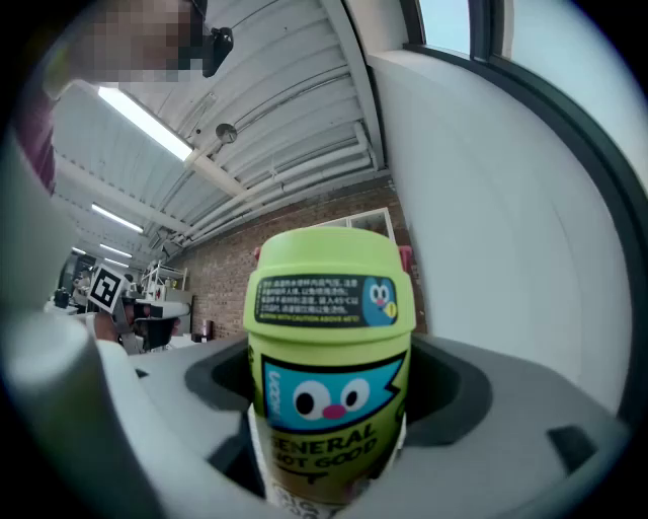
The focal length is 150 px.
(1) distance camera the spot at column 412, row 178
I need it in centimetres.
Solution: Looks like 84 cm.
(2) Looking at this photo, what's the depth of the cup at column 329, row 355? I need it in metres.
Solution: Maybe 0.05 m.
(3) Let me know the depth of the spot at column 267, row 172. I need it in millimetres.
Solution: Maybe 1829 mm.
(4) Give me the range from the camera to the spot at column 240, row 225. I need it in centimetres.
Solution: Its depth is about 227 cm.
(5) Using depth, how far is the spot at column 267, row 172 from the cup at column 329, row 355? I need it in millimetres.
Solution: About 2281 mm.
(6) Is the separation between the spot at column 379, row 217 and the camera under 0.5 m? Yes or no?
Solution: No.
